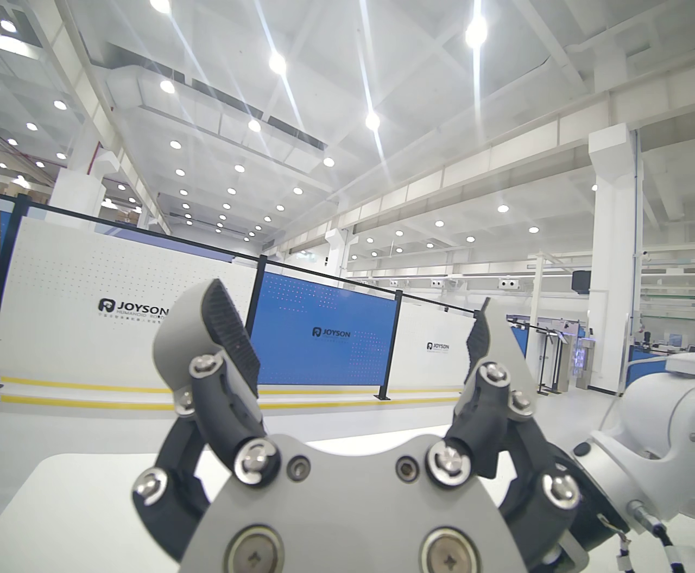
Which lies at a shorter distance from the camera: point (410,233) or point (158,15)?
a) point (158,15) b) point (410,233)
a)
camera to point (588,193) distance pls
a) 16.7 feet b) 29.2 feet
a)
Tell me the distance from the camera to point (484,156).
a) 17.9 feet b) 10.9 feet
a)
how far apart point (410,233) and point (162,310)
a) 21.4 feet b) 38.4 feet
a)
Point (162,310) and point (184,58): which one is nearer to the camera?
a) point (162,310) b) point (184,58)
a)
Depth reading at point (613,154)?
a) 8.8 feet b) 6.2 feet c) 4.4 feet d) 12.4 feet
d)
